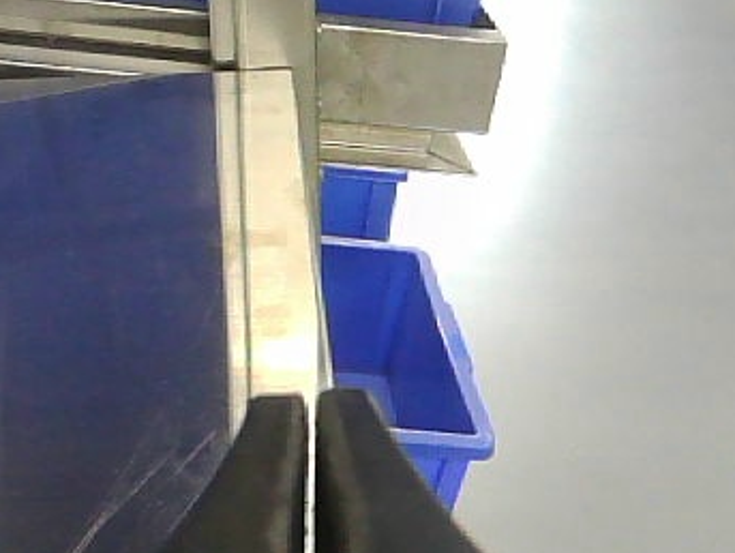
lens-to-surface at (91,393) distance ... 369mm
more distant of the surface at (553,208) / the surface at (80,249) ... The surface at (553,208)
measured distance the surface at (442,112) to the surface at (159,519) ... 465mm
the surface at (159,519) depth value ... 319mm
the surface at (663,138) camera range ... 2431mm
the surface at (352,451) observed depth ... 101mm
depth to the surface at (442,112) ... 731mm
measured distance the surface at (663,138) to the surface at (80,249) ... 2150mm
